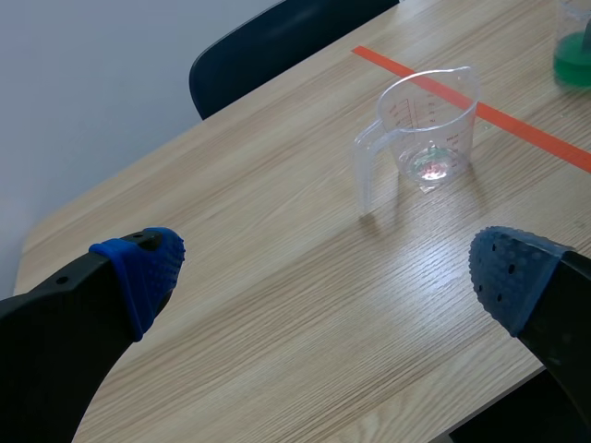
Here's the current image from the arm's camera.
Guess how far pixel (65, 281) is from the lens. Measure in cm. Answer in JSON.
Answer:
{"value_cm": 7.8}
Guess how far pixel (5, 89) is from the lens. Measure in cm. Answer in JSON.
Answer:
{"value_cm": 57.4}
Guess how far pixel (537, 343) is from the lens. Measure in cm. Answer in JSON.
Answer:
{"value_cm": 8.6}
